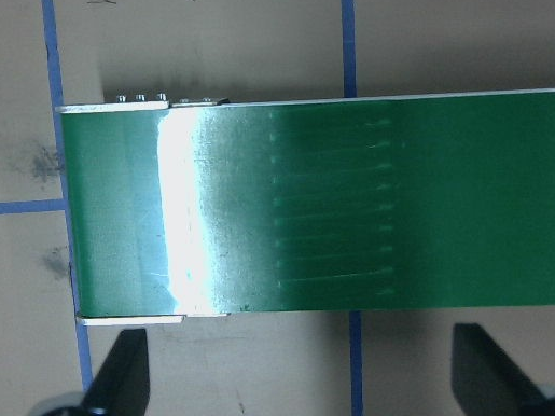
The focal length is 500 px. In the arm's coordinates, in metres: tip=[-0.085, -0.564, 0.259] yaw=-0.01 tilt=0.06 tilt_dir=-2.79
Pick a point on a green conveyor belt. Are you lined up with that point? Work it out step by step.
Green conveyor belt: pixel (430, 200)
Spot straight below the gripper: (290, 205)
Error right in the image ≈ 0.097 m
Error up in the image ≈ 0.004 m
Image right, in the arm's axes = (cos(yaw), sin(yaw)) = (cos(-0.01), sin(-0.01)) = (1.000, -0.010)
Image up, in the arm's axes = (-sin(yaw), cos(yaw)) = (0.010, 1.000)
Move = error right × image right + error up × image up = 0.097 × (1.000, -0.010) + 0.004 × (0.010, 1.000) = (0.097, 0.003) m
New position = tip + move = (-0.085, -0.564) + (0.097, 0.003) = (0.012, -0.561) m
Length of the move = √(0.097² + 0.003²) = 0.097 m
Lined up (within 0.02 m)? 0.097 ≥ 0.02, so no
